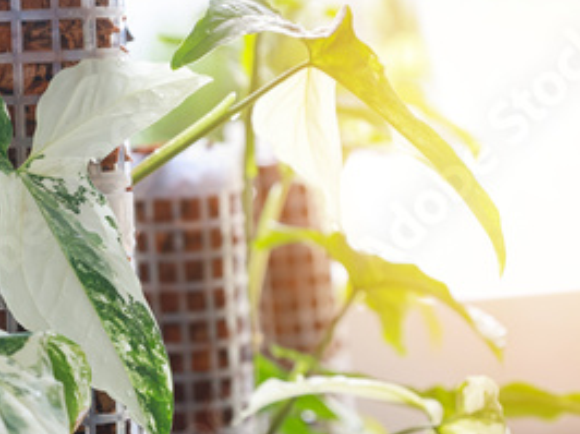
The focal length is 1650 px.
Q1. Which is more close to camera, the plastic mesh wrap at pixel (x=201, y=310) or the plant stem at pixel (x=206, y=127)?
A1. the plant stem

